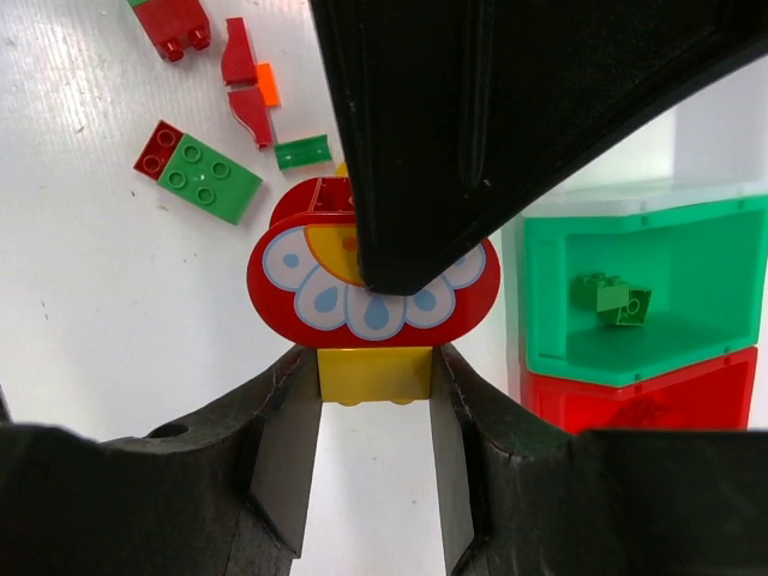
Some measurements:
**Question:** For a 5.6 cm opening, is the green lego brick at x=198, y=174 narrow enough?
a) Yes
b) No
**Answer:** a

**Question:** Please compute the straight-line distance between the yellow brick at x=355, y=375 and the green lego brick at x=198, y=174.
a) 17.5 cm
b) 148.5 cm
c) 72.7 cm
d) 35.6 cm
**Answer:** a

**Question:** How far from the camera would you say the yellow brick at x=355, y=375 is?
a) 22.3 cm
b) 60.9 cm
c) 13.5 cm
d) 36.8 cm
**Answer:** c

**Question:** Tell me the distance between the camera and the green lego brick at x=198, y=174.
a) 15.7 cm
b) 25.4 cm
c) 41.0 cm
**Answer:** b

